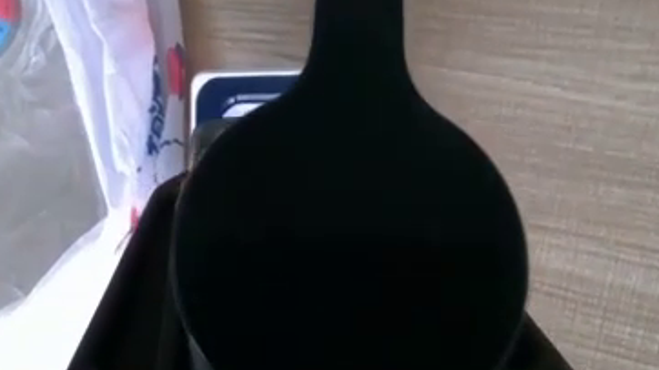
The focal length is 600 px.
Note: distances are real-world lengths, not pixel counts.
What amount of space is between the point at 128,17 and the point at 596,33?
226mm

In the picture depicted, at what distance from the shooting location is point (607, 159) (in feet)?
0.956

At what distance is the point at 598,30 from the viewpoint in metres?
0.294

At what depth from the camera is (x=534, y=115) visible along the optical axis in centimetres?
29.9

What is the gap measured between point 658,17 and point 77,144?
12.63 inches

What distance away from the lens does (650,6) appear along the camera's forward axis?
0.290m

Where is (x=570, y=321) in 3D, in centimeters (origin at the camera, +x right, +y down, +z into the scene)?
(11.0, 6.4, 29.2)

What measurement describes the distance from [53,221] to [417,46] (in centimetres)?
25.2

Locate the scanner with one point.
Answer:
(233,95)

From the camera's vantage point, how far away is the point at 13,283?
0.366 metres

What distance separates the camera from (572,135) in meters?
0.295

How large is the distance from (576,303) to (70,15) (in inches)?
11.34

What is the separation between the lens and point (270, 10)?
0.332 meters

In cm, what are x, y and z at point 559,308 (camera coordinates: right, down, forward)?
(10.6, 5.8, 29.3)

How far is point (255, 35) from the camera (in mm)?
333
